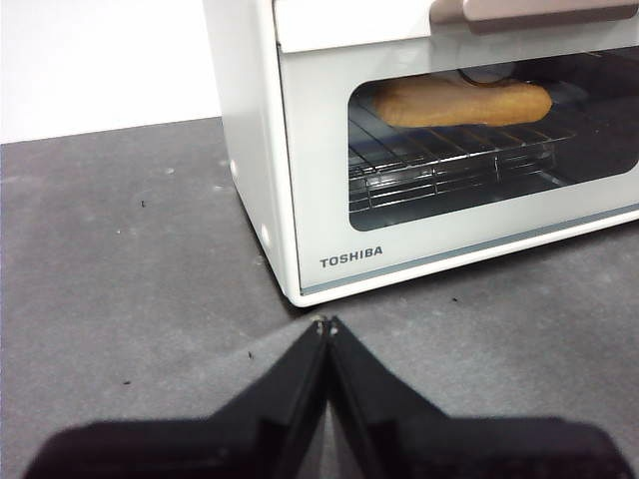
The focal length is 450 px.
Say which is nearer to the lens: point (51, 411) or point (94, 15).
point (51, 411)
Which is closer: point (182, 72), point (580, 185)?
point (580, 185)
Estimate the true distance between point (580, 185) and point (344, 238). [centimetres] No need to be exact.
approximately 17 cm
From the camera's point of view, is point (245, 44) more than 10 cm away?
yep
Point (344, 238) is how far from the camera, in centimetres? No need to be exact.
approximately 27 cm
